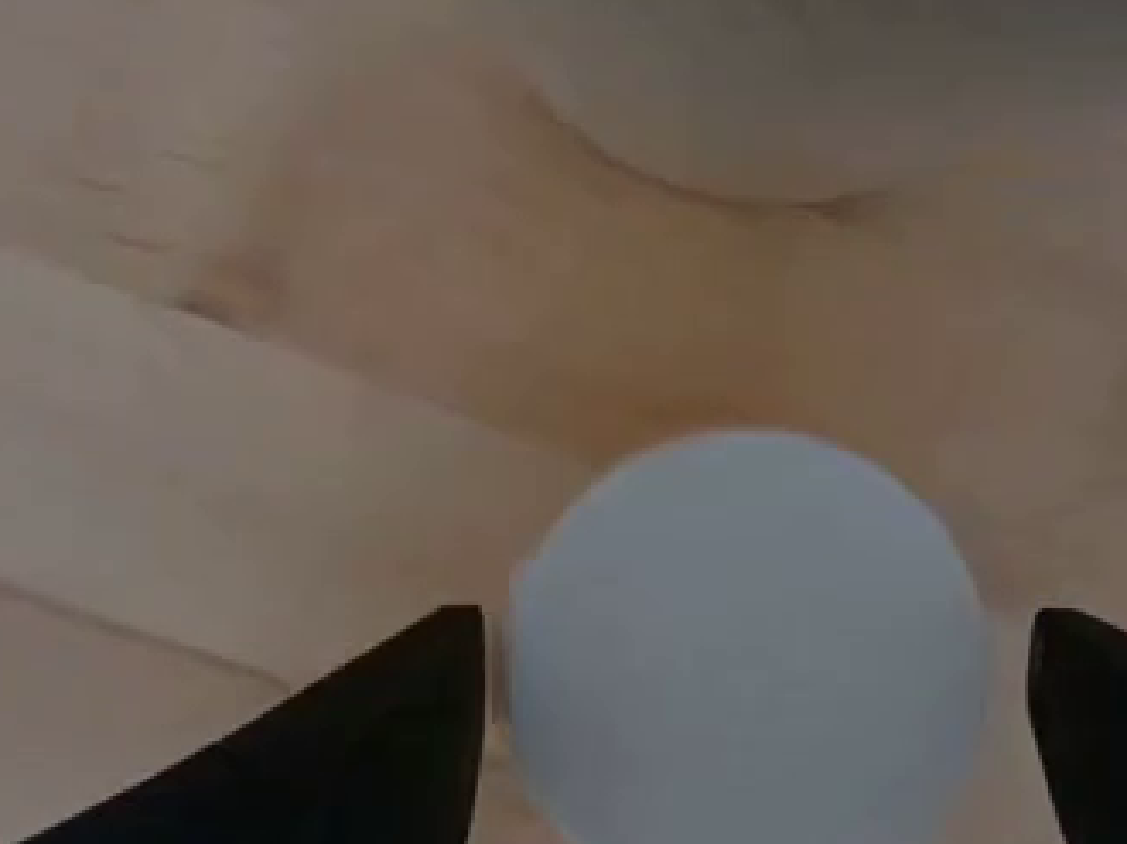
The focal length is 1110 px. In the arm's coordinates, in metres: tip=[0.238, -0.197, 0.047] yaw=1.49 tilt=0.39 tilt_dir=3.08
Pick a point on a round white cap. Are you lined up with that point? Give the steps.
Round white cap: at (746, 671)
Spot straight below the gripper: (782, 669)
Gap right in the image ≈ -0.004 m
Gap up in the image ≈ 0.002 m
Image right, in the arm's axes = (cos(yaw), sin(yaw)) = (cos(1.49), sin(1.49)) = (0.081, 0.997)
Image up, in the arm's axes = (-sin(yaw), cos(yaw)) = (-0.997, 0.081)
Move = gap right × image right + gap up × image up = -0.004 × (0.081, 0.997) + 0.002 × (-0.997, 0.081) = (-0.002, -0.004) m
Target = tip + move = (0.238, -0.197) + (-0.002, -0.004) = (0.236, -0.201) m
Distance to move = √((-0.002)² + (-0.004)²) = 0.004 m
Lined up (within 0.02 m)? 0.004 < 0.02, so yes
